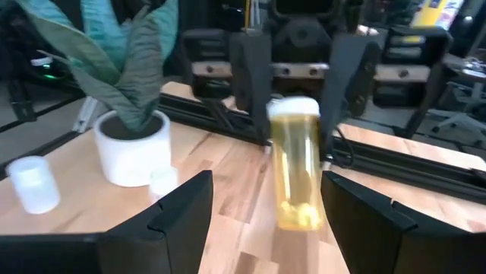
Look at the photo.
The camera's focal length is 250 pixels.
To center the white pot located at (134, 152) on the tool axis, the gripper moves 0.15 meters to the left and 0.07 meters down.
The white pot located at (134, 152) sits 0.25 meters from the gripper's fingertips.
